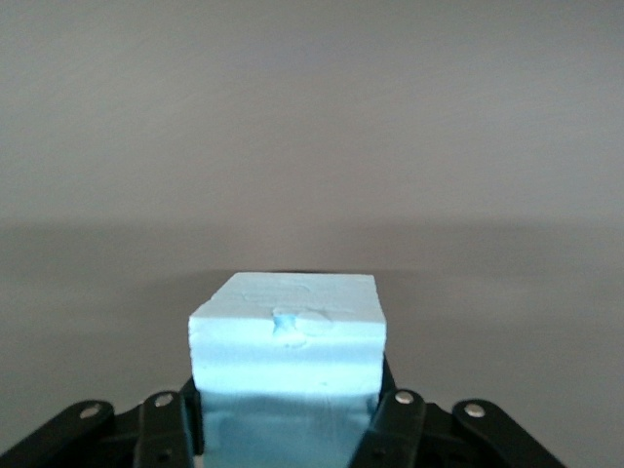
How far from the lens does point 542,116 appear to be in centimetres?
19.2

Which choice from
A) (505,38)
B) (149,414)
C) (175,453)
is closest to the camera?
(175,453)

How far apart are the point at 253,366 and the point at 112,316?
0.420ft

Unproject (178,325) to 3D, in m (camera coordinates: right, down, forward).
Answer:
(-0.074, 0.049, 0.204)

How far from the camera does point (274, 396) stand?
0.113m

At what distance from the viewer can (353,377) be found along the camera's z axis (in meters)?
0.112

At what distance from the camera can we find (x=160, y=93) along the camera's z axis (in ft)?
0.598

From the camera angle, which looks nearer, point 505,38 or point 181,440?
point 181,440

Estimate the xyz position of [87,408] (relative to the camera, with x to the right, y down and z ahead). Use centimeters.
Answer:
(-6.6, 5.0, 10.8)

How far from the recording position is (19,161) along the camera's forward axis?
0.185m

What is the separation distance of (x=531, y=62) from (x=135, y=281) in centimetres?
23.2

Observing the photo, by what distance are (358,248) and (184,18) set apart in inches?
5.53

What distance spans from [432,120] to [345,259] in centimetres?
8.4

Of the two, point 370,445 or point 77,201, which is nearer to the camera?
point 370,445

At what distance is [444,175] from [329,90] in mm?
73

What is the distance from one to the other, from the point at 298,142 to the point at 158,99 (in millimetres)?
71

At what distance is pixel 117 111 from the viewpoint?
183 millimetres

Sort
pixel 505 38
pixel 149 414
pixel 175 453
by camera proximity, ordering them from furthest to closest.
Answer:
pixel 505 38 > pixel 149 414 > pixel 175 453

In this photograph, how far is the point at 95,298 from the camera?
0.654 ft

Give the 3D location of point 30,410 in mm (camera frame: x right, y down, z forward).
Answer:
(-158, 98, 208)

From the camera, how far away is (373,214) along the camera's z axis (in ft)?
0.649

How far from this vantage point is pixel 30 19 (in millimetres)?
174
